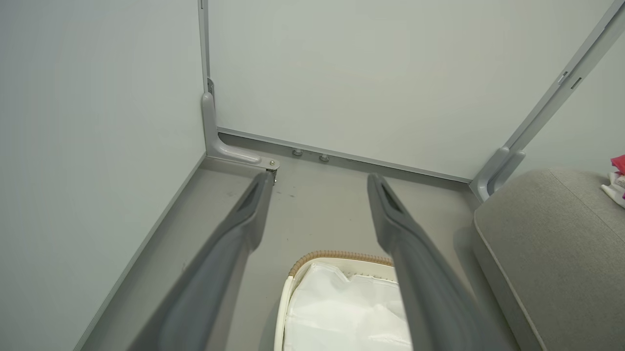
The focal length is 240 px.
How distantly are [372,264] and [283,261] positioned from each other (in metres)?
0.22

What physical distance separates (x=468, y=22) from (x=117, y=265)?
88.6 cm

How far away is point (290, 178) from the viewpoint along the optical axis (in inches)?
30.92

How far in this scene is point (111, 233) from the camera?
1.133ft

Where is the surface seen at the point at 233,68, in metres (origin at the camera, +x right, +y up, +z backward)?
(-0.219, 0.272, -0.650)

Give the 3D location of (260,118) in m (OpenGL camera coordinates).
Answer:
(-0.167, 0.151, -0.746)

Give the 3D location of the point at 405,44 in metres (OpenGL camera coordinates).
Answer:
(0.234, 0.312, -0.598)

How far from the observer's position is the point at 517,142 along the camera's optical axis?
2.492 feet

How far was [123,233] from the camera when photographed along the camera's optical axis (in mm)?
373

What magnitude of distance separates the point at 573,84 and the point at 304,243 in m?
0.88

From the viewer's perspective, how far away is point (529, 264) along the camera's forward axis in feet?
1.54

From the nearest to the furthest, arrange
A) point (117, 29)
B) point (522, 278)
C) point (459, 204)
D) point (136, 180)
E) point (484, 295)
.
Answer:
point (117, 29) < point (136, 180) < point (522, 278) < point (484, 295) < point (459, 204)

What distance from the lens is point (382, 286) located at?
470mm

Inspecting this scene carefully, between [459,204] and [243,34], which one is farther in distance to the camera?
[459,204]

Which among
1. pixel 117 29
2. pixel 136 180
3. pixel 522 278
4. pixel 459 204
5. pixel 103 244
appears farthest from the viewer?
pixel 459 204

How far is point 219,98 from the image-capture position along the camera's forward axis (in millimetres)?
708

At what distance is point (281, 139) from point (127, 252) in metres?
0.51

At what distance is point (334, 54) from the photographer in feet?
2.03

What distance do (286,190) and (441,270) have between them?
2.251ft

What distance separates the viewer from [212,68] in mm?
652

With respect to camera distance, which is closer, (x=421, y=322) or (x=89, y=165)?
(x=421, y=322)

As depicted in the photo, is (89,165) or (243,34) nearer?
(89,165)

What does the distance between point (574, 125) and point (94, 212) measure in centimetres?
120.8
